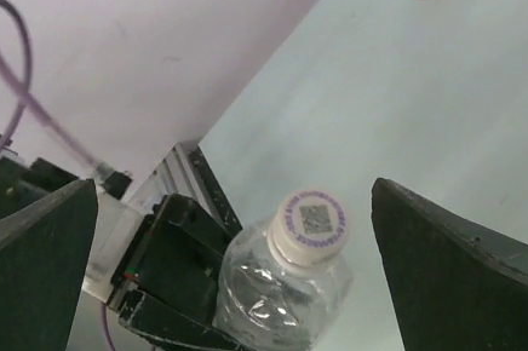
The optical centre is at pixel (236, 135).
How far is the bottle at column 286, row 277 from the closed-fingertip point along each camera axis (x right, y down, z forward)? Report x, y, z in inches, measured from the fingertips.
(0.9, 1.8, 2.3)
